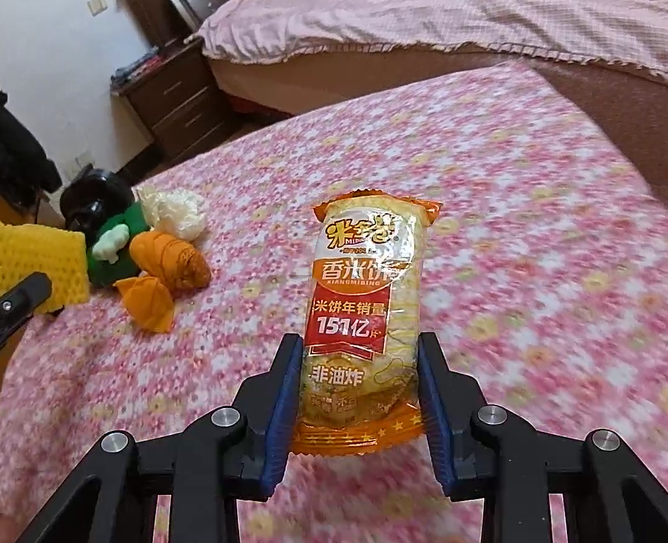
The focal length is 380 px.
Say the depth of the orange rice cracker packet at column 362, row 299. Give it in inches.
4
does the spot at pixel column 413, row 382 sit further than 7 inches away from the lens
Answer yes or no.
no
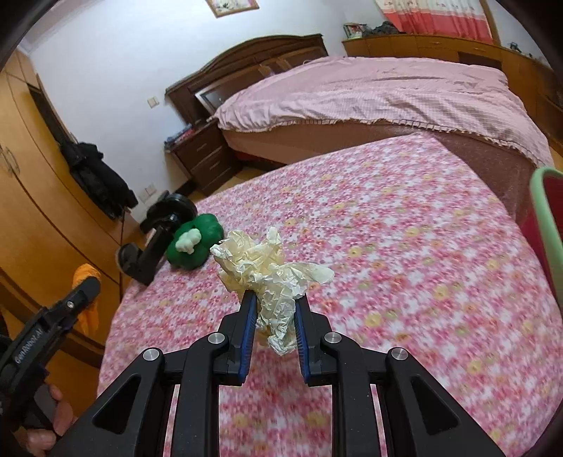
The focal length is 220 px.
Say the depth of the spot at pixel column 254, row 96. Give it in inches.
54
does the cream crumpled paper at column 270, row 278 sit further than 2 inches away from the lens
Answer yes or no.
yes
